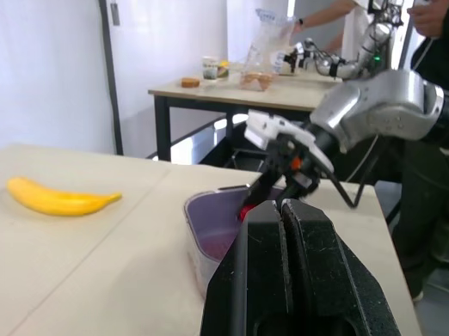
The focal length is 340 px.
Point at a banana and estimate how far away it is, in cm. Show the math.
Position in the image: (46, 200)
Endpoints: (9, 191), (103, 207)
Size in the image = √((103 − 9)² + (207 − 191)²) = 95 px
Real size ≈ 14.8 cm
Depth = focal length × real size / size in the image = 340 × 14.8 / 95 = 53.0 cm
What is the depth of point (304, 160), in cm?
34.7
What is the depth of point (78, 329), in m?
0.321
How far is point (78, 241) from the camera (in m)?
0.445
